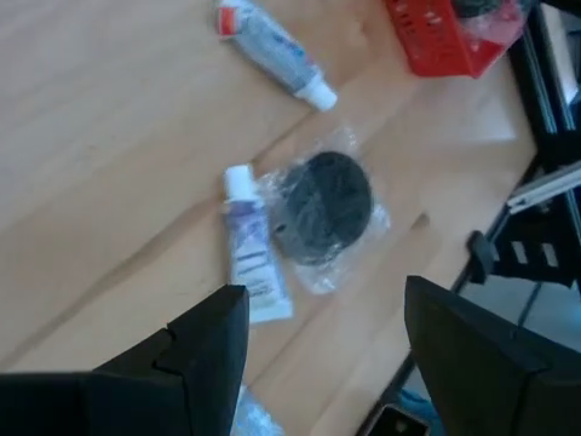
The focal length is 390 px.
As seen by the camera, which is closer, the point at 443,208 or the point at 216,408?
the point at 216,408

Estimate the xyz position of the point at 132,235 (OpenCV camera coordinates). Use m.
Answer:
(-0.087, 0.010, 0.215)

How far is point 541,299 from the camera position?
260.2 cm

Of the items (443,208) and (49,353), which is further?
(443,208)

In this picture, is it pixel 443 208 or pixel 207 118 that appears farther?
pixel 443 208

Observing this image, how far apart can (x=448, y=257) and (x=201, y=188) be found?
27.2 cm

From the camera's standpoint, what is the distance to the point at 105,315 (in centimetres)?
20.7

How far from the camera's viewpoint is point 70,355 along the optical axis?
197mm

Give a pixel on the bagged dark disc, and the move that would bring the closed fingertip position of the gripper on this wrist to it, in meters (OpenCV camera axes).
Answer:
(322, 205), offset (0.013, -0.029, 0.175)

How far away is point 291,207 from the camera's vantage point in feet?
0.887

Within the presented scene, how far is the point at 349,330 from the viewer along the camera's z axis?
0.313 metres

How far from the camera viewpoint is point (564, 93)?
20.13 inches

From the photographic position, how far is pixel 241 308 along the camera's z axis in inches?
3.55

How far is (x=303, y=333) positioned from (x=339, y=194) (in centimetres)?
10.6

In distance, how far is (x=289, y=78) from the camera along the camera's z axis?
0.853 feet

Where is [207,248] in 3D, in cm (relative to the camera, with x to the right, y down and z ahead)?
(-5.1, 1.9, 24.2)

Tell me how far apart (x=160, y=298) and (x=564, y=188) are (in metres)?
0.474

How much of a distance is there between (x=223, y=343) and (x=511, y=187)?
0.492 metres
